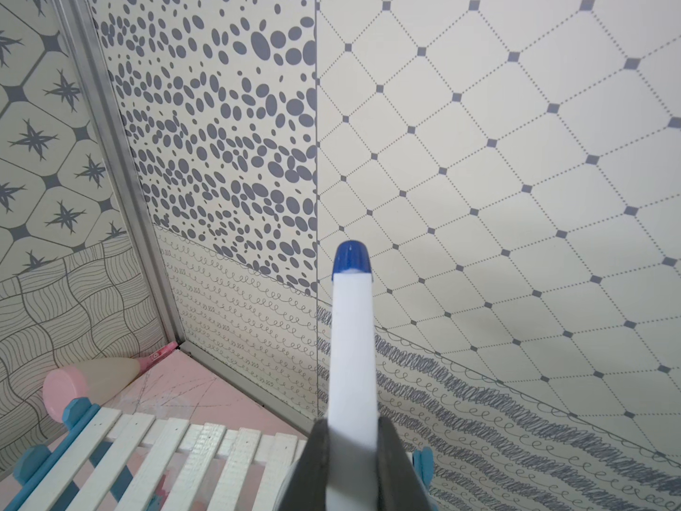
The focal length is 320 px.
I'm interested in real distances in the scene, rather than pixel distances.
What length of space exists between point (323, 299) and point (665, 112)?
1.178 feet

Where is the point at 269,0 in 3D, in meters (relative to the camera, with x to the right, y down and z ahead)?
(-0.067, -0.226, 0.302)

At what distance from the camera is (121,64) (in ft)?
1.517

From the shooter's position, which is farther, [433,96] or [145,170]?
[145,170]

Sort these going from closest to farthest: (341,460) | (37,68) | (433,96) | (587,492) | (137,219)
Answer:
(341,460)
(433,96)
(587,492)
(37,68)
(137,219)

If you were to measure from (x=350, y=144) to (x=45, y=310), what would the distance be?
56.3 centimetres

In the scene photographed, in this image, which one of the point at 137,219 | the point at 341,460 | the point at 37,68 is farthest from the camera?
the point at 137,219

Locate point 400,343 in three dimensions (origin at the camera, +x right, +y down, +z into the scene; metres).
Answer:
(0.075, 0.101, 0.389)

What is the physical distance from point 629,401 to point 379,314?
0.245m

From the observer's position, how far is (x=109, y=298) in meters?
0.605

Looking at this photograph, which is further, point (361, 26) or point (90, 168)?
point (90, 168)

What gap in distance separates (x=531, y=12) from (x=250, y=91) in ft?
0.901

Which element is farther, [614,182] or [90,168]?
[90,168]

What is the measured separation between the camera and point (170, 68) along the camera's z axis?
412mm

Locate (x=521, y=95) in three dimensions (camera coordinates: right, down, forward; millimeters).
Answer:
(133, -109, 227)

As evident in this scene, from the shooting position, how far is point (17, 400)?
1.722 ft

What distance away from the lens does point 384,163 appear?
0.306 metres

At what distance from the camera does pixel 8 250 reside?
1.527ft

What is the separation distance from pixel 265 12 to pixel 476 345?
0.379 metres

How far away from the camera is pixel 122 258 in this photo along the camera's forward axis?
60.9cm

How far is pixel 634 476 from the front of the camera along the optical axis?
29.8cm

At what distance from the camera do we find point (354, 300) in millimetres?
102

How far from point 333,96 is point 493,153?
15.6cm
